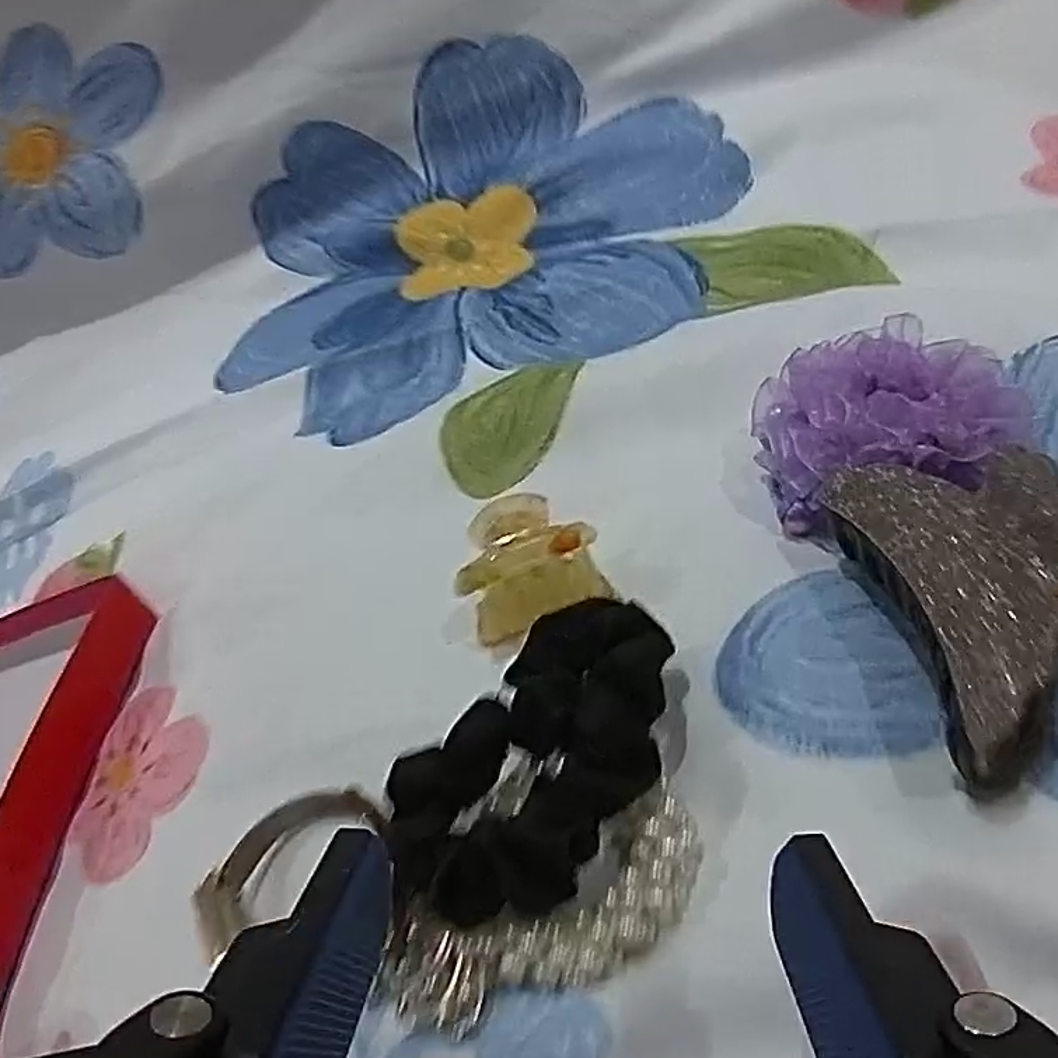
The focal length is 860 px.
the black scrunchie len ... 9 cm
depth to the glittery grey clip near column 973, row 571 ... 18 cm
